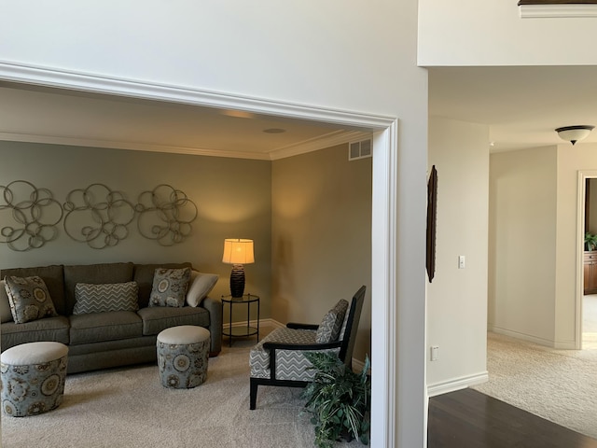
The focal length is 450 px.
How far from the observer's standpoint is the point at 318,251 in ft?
16.6

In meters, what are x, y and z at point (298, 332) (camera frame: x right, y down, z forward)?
(0.00, 0.98, 4.02)

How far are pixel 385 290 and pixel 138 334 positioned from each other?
9.72ft

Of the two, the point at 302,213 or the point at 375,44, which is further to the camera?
the point at 302,213

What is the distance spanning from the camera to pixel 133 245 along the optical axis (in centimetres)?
528

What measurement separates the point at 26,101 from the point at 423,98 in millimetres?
2937

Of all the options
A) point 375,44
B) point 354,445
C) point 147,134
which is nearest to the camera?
point 375,44

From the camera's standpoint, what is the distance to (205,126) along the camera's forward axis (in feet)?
13.9

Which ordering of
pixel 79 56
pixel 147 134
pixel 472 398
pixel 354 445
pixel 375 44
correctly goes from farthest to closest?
pixel 147 134 > pixel 472 398 > pixel 354 445 > pixel 375 44 > pixel 79 56

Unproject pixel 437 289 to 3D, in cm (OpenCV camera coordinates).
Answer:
(120, 57, 386)

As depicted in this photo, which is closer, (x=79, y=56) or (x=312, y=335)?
(x=79, y=56)

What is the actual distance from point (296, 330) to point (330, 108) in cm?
247

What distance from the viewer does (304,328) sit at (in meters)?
4.19

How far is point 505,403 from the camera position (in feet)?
11.7

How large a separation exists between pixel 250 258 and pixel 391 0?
3.50m

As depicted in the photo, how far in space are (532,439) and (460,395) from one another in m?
0.81

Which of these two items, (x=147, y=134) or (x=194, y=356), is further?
(x=147, y=134)

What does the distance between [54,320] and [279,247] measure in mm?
2758

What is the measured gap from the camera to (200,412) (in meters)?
3.41

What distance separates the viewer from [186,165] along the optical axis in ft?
18.2

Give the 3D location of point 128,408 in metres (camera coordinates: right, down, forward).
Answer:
(-1.32, 1.43, 3.46)

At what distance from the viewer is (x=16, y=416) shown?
3270 millimetres

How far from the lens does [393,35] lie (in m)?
2.32
